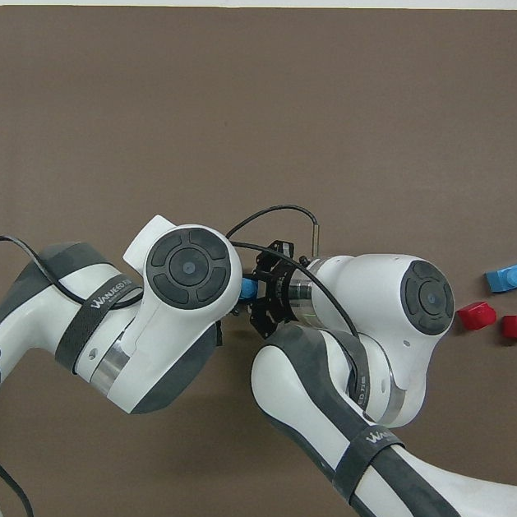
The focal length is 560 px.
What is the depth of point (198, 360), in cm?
48.9
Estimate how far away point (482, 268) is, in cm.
84.9
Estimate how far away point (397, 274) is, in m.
0.521
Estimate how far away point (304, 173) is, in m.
0.872
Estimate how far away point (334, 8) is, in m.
0.896
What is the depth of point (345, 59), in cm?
88.9
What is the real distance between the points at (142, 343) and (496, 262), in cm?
61.7
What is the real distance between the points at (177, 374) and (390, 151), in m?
0.561
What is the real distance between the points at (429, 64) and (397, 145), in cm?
13.9
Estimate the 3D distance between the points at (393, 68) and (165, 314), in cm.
63.6
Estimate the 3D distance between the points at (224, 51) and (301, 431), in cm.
62.3
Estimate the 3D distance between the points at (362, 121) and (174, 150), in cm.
29.7
